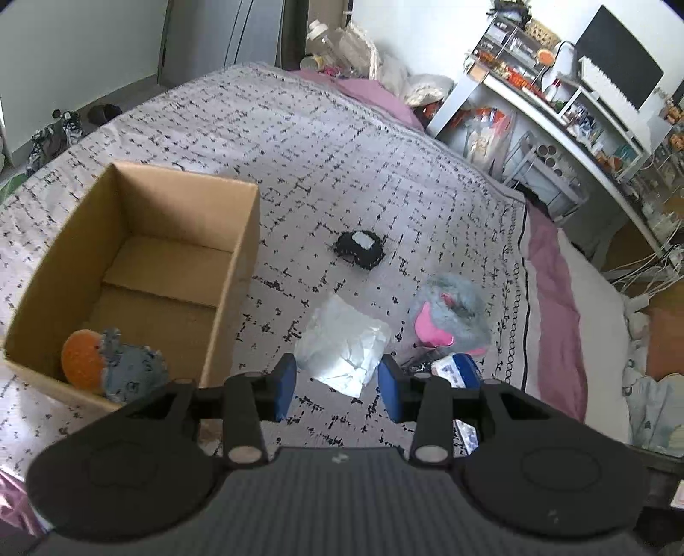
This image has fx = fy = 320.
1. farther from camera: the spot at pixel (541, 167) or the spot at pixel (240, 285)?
spot at pixel (541, 167)
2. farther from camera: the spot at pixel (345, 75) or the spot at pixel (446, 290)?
spot at pixel (345, 75)
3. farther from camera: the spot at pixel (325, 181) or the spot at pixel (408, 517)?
spot at pixel (325, 181)
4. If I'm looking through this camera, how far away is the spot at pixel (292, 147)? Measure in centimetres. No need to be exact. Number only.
47
